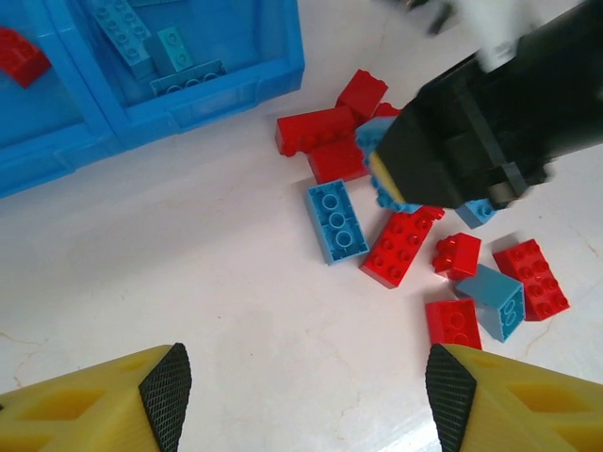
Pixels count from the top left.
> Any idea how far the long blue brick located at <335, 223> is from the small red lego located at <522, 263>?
Estimated: 16.3 cm.
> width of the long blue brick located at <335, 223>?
3.4 cm or so.
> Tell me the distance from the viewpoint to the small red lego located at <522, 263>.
That's 31.2 cm.
